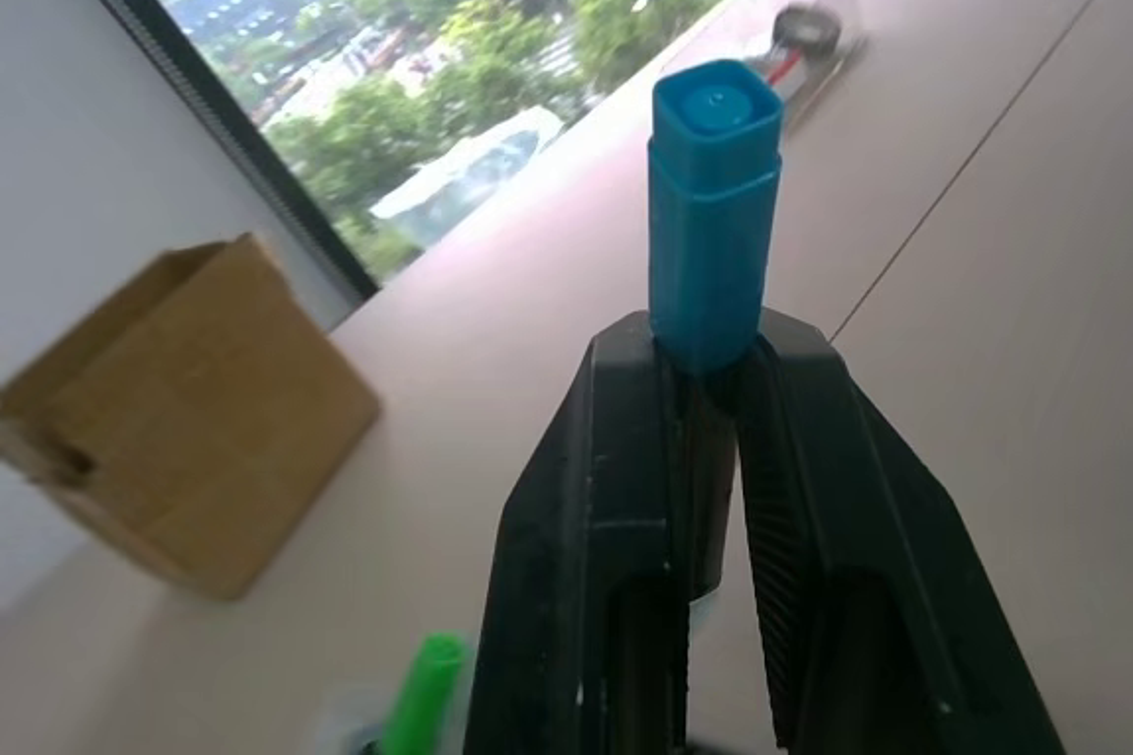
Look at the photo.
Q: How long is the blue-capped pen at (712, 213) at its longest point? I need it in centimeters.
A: 3.2
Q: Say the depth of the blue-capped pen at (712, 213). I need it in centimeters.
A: 7.3
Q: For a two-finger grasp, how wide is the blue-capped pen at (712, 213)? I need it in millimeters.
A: 12
